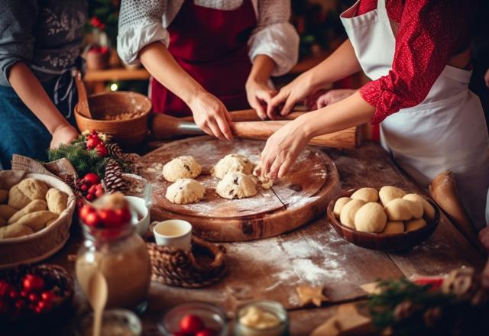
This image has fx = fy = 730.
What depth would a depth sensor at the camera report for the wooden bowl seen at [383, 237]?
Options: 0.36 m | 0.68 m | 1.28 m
1.28 m

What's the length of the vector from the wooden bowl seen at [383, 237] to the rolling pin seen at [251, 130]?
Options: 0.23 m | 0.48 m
0.48 m

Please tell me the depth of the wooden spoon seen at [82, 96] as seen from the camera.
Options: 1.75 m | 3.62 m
1.75 m

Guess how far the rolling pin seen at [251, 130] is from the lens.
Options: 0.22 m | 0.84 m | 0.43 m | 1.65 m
1.65 m

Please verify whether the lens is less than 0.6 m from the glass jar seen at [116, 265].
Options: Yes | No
No

